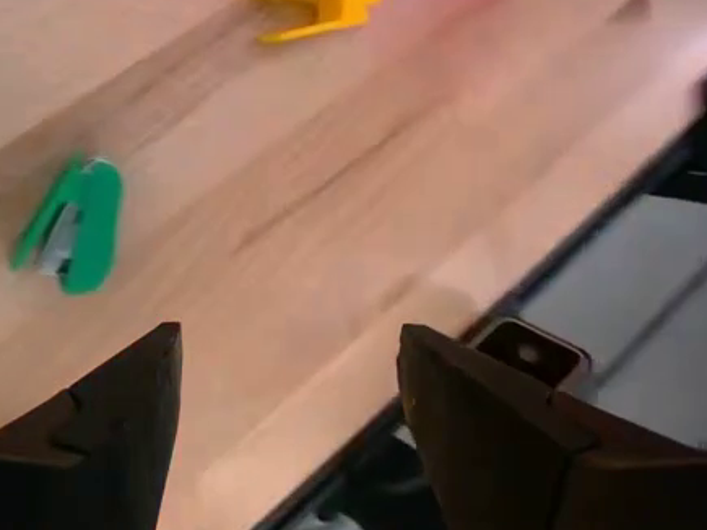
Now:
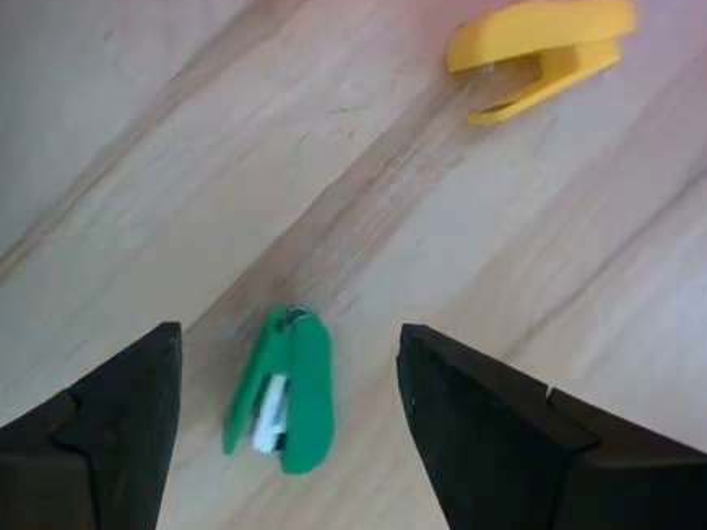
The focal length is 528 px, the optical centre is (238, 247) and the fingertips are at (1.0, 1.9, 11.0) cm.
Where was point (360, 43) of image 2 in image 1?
out of view
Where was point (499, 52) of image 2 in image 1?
out of view
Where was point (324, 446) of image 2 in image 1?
[104, 271]
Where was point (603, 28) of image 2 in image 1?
out of view
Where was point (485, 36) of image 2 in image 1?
out of view
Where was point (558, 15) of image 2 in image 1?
out of view
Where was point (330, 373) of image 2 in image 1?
[118, 213]
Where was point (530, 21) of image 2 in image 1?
out of view
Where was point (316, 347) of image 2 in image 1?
[109, 191]
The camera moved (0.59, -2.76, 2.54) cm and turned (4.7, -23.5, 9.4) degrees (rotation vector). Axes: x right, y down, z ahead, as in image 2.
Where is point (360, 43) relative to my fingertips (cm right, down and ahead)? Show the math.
In image 1: out of view, so can't triangulate
Estimated depth ≈ 13.3 cm
Right of the camera = (x − centre x) × depth ÷ focal length = (360 − 238) × 13.3 ÷ 528 = 3.1 cm
Down from the camera = (y − centre y) × depth ÷ focal length = (43 − 247) × 13.3 ÷ 528 = -5.1 cm
Offset = (right, down, depth) − fingertips = (3.1, -5.1, 13.3) − (1.0, 1.9, 11.0) = (2.1, -7.0, 2.3) cm
Would the fingertips close on that exact spot? no
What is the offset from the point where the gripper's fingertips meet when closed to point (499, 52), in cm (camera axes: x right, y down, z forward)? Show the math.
In image 1: out of view, so can't triangulate
Estimated depth ≈ 12.3 cm
Right of the camera = (x − centre x) × depth ÷ focal length = (499 − 238) × 12.3 ÷ 528 = 6.1 cm
Down from the camera = (y − centre y) × depth ÷ focal length = (52 − 247) × 12.3 ÷ 528 = -4.5 cm
Offset = (right, down, depth) − fingertips = (6.1, -4.5, 12.3) − (1.0, 1.9, 11.0) = (5.1, -6.4, 1.3) cm
Would the fingertips close on that exact spot? no
